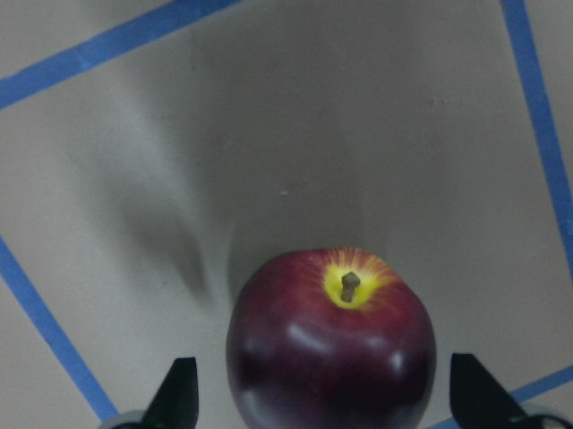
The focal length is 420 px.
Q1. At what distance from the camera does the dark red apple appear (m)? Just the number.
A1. 0.150

